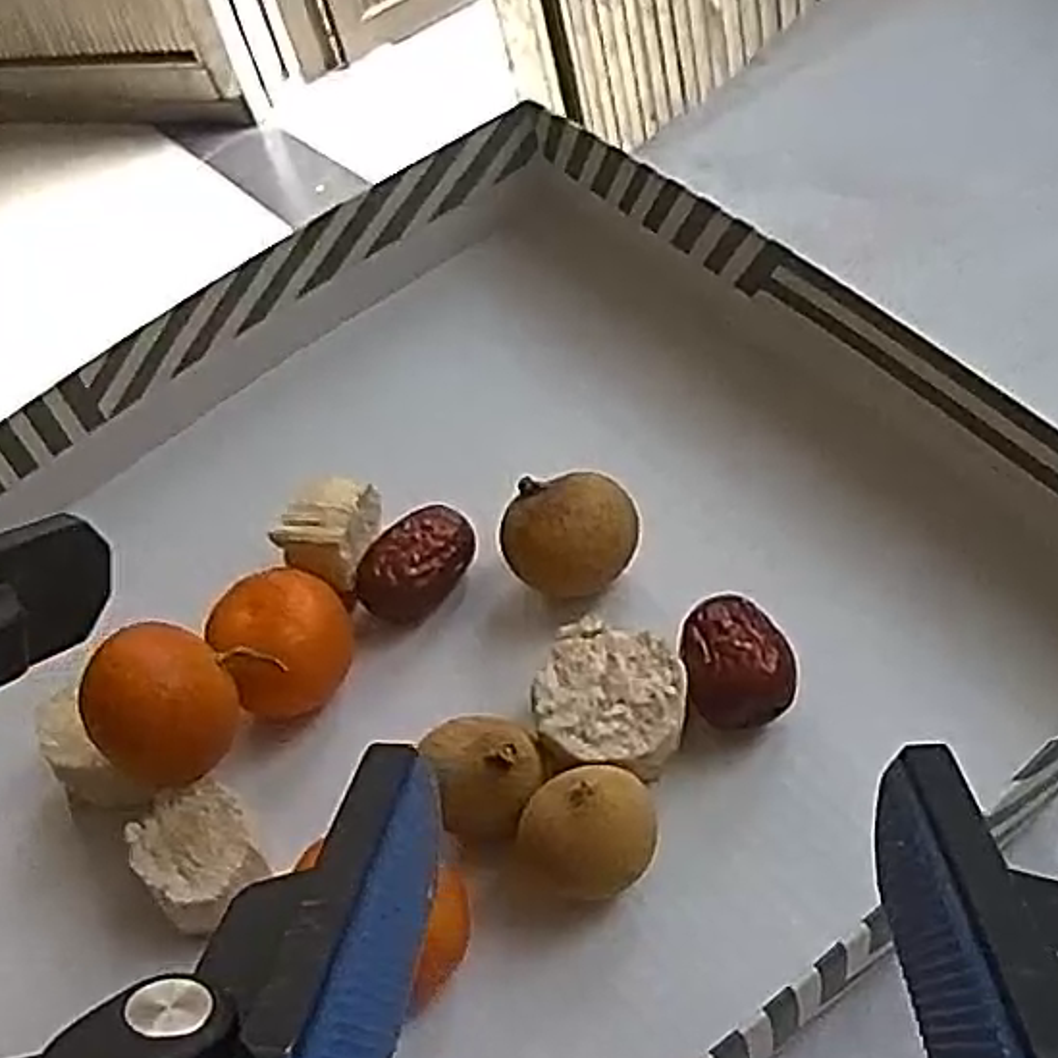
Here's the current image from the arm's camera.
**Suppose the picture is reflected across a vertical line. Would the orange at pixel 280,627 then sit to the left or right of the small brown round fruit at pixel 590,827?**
Right

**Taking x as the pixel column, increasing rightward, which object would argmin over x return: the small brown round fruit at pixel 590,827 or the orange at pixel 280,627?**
The orange

